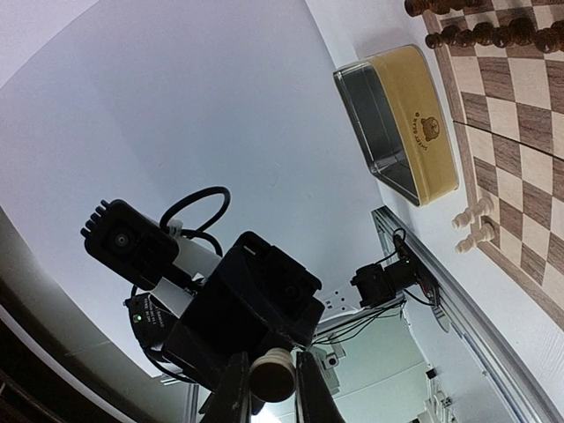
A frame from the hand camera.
Checking: how far is the spot at pixel column 75, row 318 from my camera right now, in centimetres? Answer: Approx. 134.7 cm
How much more distant from the viewpoint is the spot at pixel column 446, row 220 than the spot at pixel column 119, row 256, in centimetres? Answer: Approx. 23.8 cm
Please report the distance between the lens and the spot at pixel column 315, row 213. [centimetres] Answer: Approx. 73.4 cm
